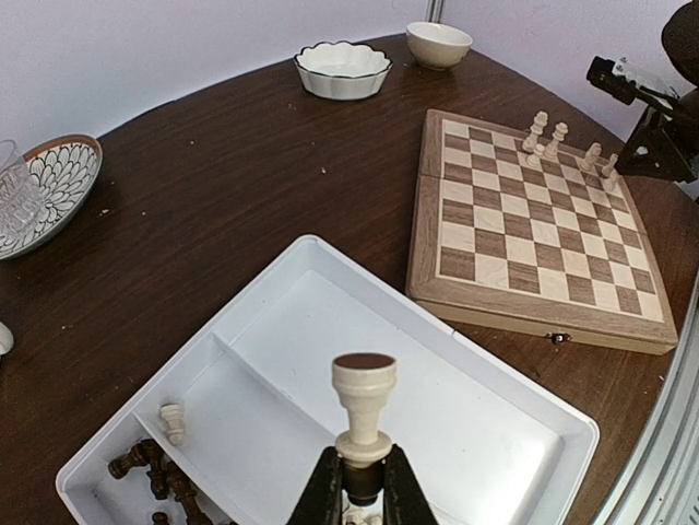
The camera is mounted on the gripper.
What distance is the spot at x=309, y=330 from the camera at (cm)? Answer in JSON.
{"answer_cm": 27.8}
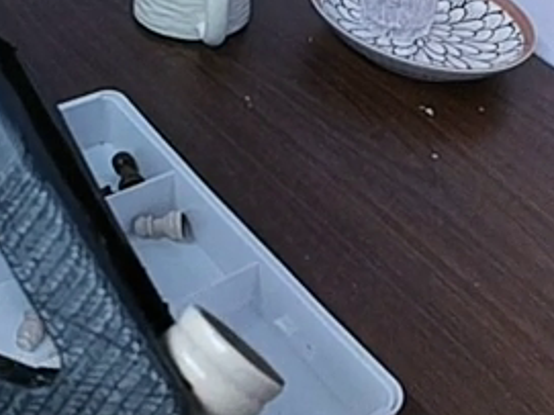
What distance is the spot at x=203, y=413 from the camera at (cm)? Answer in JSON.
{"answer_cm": 7.9}
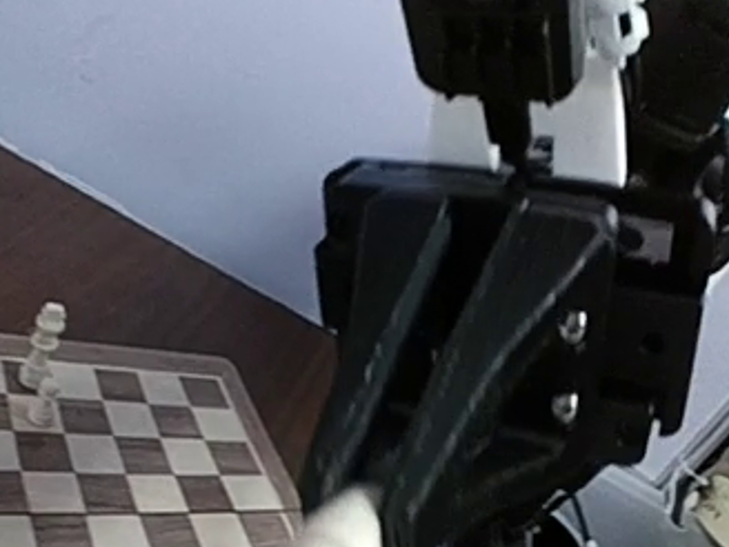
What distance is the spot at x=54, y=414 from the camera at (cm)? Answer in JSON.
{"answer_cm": 40.2}
